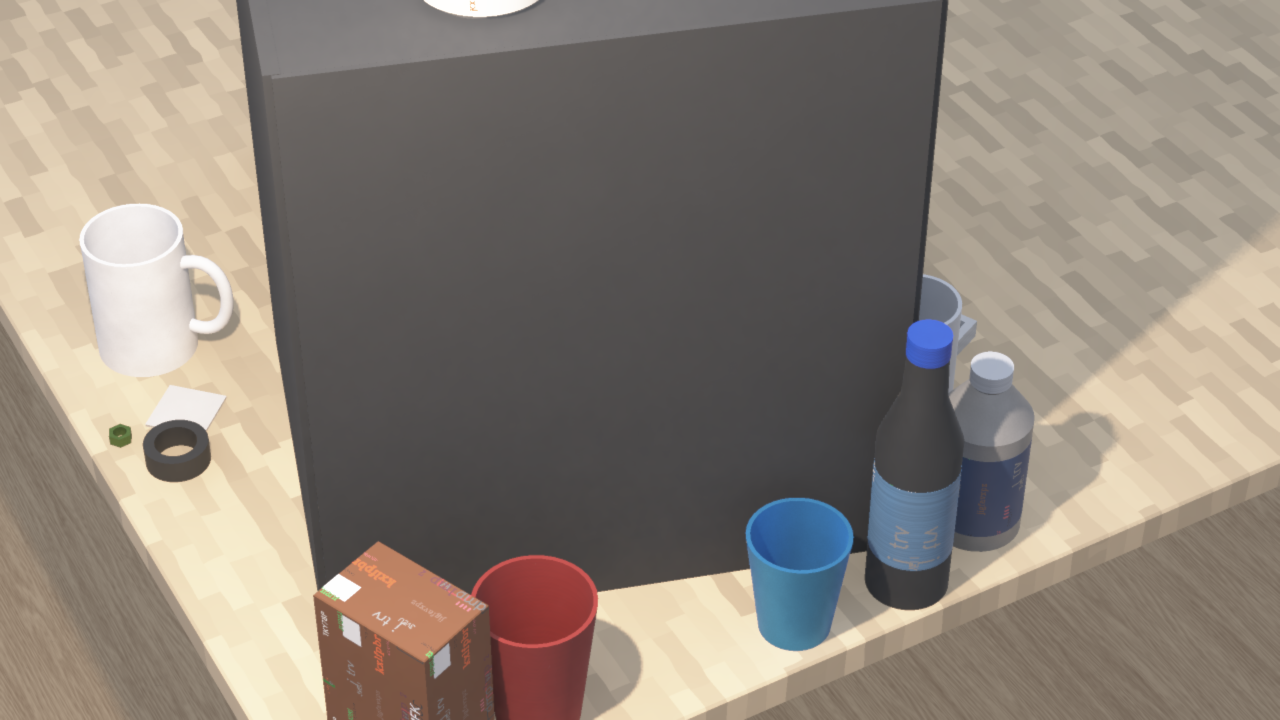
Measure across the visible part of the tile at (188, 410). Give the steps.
Real size ≈ 4.7 cm
Edges: (157, 405), (215, 416)
Size in the image = √((215 − 157)² + (416 − 405)²) = 59 px
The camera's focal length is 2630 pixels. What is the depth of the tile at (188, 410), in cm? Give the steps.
Distance = focal length × real size / size in the image = 2630 × 4.7 / 59 = 209.5 cm
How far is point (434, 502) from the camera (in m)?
1.783
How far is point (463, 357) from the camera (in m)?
1.705
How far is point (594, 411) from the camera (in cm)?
176.0
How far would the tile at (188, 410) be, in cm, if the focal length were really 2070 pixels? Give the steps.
Distance = focal length × real size / size in the image = 2070 × 4.7 / 59 = 164.9 cm
